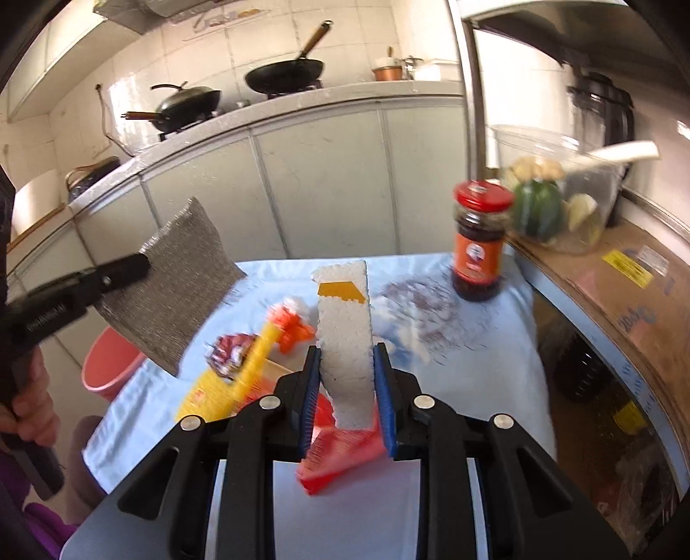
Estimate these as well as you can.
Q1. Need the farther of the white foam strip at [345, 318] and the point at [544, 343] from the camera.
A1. The point at [544, 343].

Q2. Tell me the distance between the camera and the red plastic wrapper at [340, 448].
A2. About 0.162 meters.

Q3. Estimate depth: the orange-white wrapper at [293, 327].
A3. About 0.286 meters.

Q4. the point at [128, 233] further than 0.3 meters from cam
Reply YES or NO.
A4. YES.

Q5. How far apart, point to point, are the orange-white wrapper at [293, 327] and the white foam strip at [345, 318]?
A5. About 0.163 meters.

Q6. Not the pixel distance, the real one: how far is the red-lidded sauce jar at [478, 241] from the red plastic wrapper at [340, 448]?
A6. About 0.234 meters.

